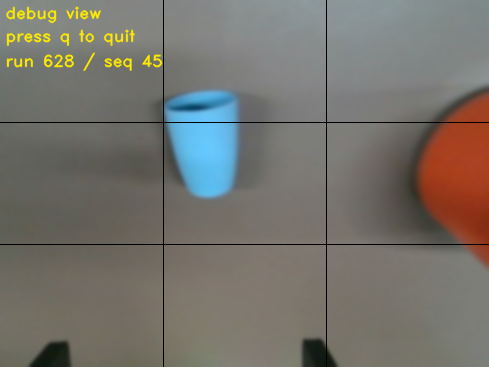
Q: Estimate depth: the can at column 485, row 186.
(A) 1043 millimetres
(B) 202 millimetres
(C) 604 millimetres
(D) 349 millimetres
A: (D)
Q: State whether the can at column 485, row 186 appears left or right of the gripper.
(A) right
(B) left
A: (A)
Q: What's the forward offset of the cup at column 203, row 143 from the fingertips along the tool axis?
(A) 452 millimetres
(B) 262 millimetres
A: (B)
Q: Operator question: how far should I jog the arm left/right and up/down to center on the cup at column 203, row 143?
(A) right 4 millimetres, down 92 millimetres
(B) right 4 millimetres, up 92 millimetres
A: (B)
